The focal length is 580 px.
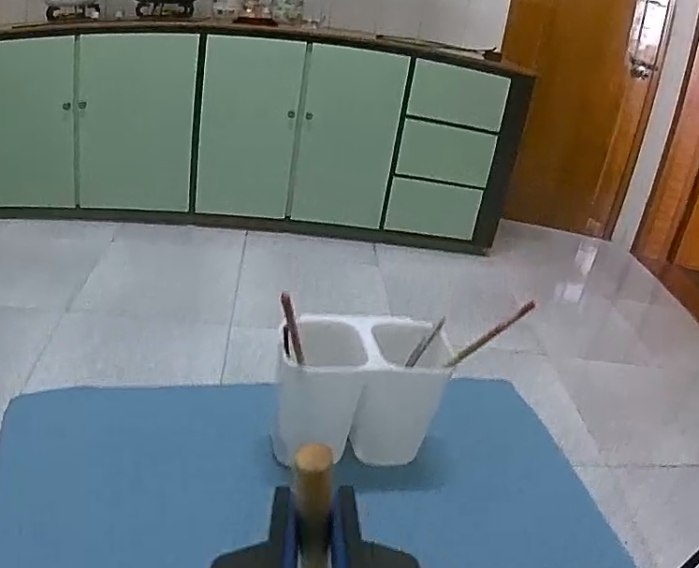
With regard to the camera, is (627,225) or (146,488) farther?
(627,225)

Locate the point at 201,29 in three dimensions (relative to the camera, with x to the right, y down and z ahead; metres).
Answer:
(-0.492, -0.901, 1.823)

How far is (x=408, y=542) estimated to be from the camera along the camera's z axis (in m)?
0.450

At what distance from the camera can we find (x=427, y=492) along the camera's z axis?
50.6 centimetres

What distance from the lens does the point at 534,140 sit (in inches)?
105.66

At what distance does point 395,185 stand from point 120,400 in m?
1.760

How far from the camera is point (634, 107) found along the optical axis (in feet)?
8.592

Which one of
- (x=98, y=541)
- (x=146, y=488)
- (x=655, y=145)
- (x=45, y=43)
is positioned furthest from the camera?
(x=655, y=145)

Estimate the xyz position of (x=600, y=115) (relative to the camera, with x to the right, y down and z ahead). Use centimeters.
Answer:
(126.3, -88.2, 264.0)

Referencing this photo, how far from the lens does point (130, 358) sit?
1.407 m

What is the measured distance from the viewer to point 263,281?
187.5cm

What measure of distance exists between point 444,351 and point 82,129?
74.97 inches

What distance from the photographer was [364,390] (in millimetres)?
475

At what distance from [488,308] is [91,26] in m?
1.727

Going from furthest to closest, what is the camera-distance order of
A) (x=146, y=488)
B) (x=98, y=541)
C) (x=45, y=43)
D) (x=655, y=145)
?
1. (x=655, y=145)
2. (x=45, y=43)
3. (x=146, y=488)
4. (x=98, y=541)

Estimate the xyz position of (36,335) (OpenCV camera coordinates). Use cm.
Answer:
(-85.9, 12.0, 141.8)

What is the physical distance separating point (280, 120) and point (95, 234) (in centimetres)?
80.0

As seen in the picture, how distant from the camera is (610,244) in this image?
2.905 m

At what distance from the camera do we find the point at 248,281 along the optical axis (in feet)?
6.101

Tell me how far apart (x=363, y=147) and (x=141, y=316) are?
3.338 feet

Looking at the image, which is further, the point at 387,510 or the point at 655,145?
the point at 655,145

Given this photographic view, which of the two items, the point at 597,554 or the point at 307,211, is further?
the point at 307,211

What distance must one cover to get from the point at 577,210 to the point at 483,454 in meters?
2.626
